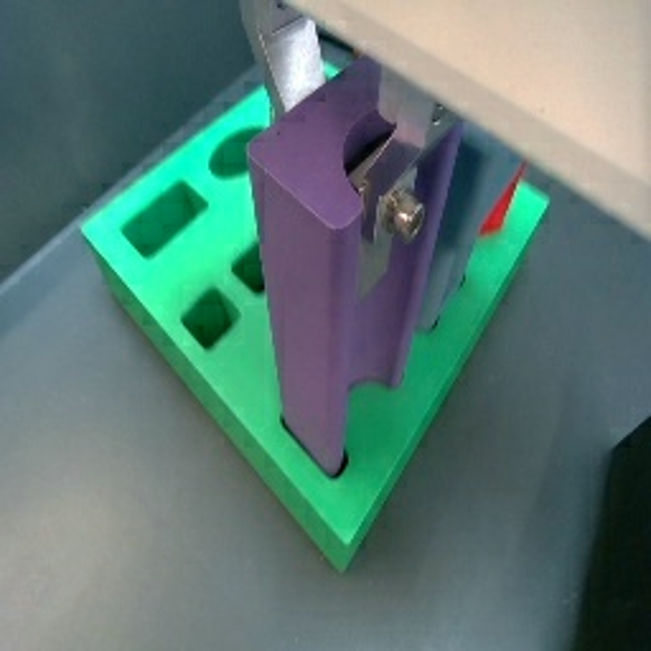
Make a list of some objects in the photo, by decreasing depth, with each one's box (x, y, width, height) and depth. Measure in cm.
- red plastic block: [481, 163, 45, 73]; 25.7 cm
- green shape sorting board: [84, 89, 463, 481]; 24.9 cm
- black object: [575, 420, 76, 231]; 17.9 cm

